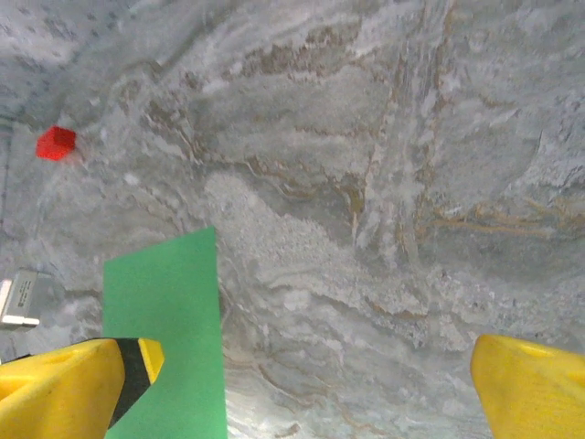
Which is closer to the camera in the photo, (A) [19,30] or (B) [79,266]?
(B) [79,266]

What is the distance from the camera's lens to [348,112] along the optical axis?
0.857 feet

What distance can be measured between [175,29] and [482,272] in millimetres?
414

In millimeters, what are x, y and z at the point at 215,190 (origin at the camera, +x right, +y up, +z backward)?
(-73, 27, -334)

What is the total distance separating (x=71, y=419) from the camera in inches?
2.95

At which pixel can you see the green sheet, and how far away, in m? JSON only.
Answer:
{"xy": [169, 321], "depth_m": 0.344}

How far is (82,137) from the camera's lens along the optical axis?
20.51 inches

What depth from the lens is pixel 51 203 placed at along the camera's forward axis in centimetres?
55.1

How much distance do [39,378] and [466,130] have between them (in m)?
0.225

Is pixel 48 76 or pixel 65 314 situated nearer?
pixel 65 314

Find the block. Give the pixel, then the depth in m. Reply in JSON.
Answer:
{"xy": [56, 144], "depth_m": 0.517}

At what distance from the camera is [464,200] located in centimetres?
20.6

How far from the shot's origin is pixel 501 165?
19.8cm

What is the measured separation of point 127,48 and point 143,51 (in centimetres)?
4.8

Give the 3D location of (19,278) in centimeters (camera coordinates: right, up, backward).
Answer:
(-20.5, -4.4, -26.5)

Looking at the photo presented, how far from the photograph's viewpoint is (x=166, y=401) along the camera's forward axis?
330 mm

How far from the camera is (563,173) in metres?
0.181

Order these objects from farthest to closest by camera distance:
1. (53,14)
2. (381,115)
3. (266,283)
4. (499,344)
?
(53,14) > (266,283) > (381,115) > (499,344)

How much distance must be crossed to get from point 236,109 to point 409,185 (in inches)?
7.26
